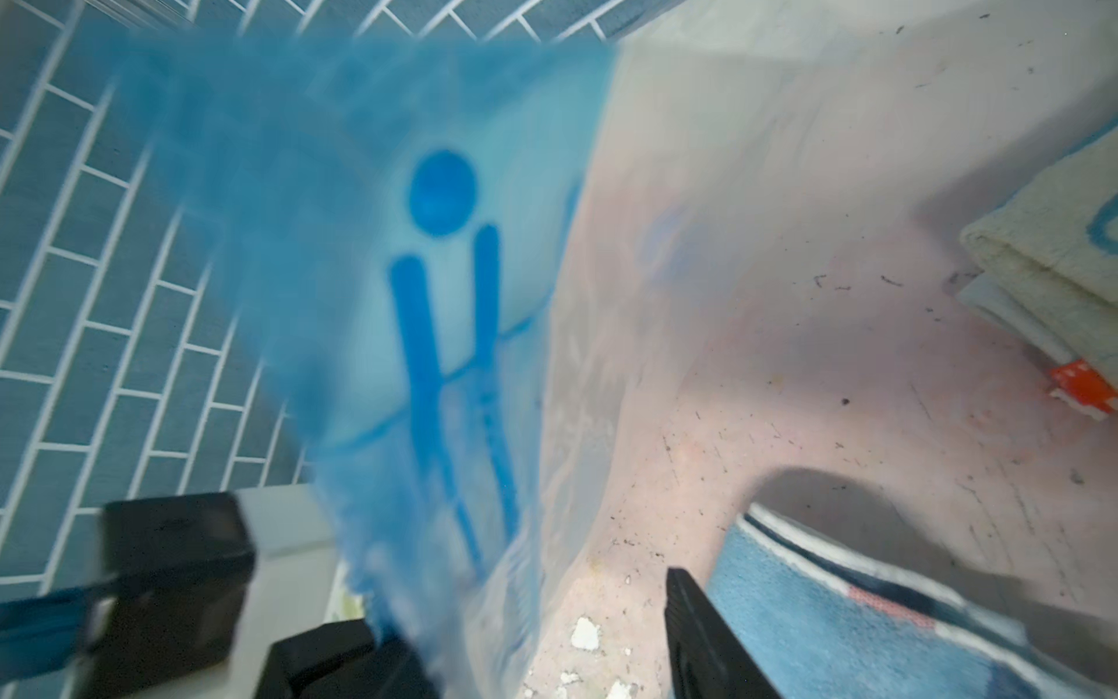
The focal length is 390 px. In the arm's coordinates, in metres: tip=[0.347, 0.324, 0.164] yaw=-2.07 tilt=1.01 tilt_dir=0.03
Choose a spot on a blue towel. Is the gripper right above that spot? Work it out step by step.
Blue towel: pixel (844, 624)
Spot straight below the gripper: (730, 555)
Error right in the image: about 0.041 m
Error up in the image: about -0.021 m
Image right, in the arm's axes = (cos(yaw), sin(yaw)) = (cos(-2.07), sin(-2.07)) = (-0.479, -0.878)
Image up, in the arm's axes = (-sin(yaw), cos(yaw)) = (0.878, -0.479)
Move = error right * image right + error up * image up = 0.041 * (-0.479, -0.878) + (-0.021) * (0.878, -0.479) = (-0.038, -0.026) m
Goal = tip + move = (0.347, 0.324) + (-0.038, -0.026) = (0.309, 0.298) m
Distance to move = sqrt((-0.038)^2 + (-0.026)^2) = 0.046 m
Lined up (within 0.02 m)? 0.046 >= 0.02, so no
